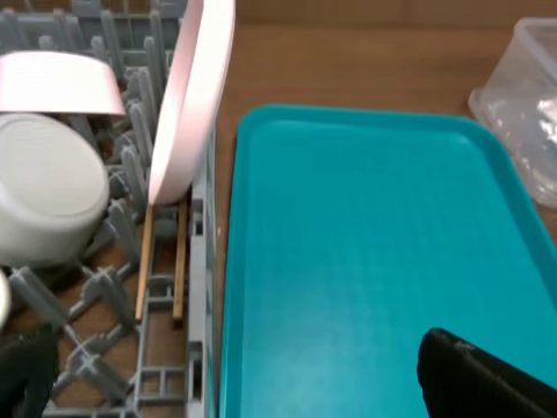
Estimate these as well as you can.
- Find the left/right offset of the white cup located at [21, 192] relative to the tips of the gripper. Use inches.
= 5.5 to the left
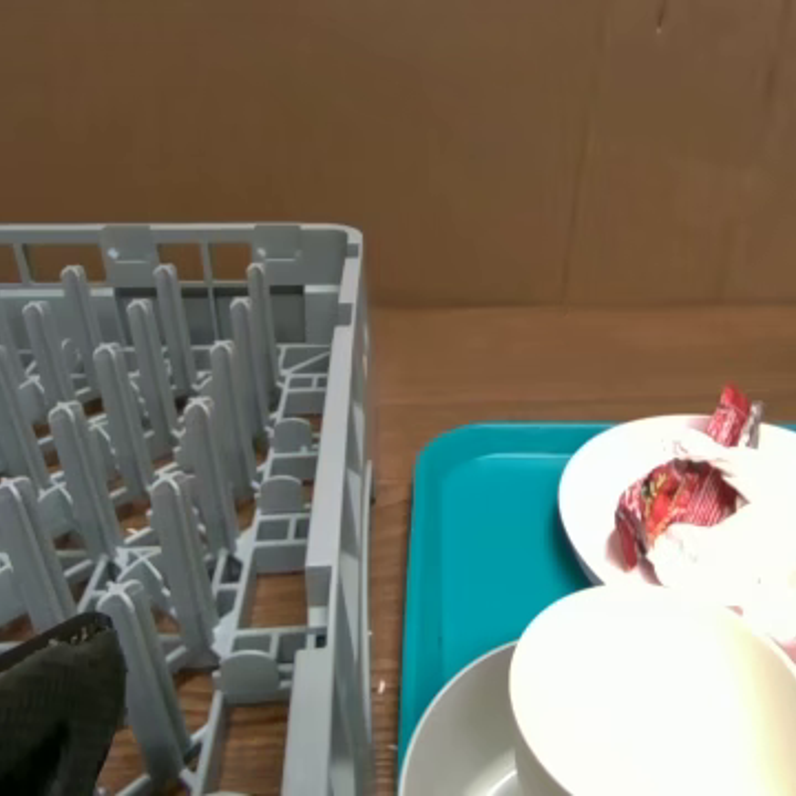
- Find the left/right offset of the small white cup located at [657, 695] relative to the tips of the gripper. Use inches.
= 2.0 to the right
